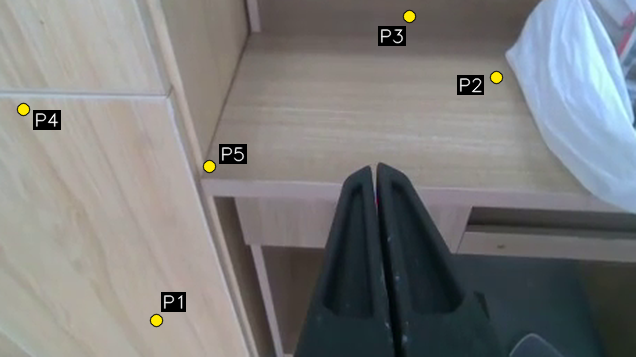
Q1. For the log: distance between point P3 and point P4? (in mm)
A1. ~562 mm.

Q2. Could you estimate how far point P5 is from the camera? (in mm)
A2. ~528 mm.

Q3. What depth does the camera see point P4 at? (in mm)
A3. ~451 mm.

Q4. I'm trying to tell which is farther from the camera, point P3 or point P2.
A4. Point P3.

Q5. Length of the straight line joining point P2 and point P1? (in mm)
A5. ~647 mm.

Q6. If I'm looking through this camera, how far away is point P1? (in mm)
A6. ~741 mm.

